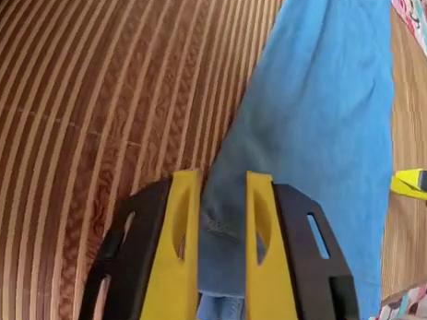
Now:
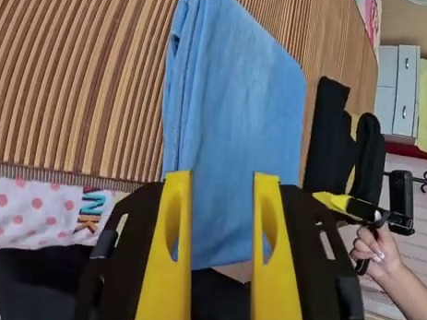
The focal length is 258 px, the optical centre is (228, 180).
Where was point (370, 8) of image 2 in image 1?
out of view
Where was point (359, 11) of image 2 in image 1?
out of view
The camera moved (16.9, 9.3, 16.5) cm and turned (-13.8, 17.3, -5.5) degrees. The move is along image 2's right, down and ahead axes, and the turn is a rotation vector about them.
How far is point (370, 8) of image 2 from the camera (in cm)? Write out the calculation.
Same point in image 1: out of view, so can't triangulate
Estimated depth ≈ 95.0 cm
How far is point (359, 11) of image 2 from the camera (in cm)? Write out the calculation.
Same point in image 1: out of view, so can't triangulate
Estimated depth ≈ 79.6 cm
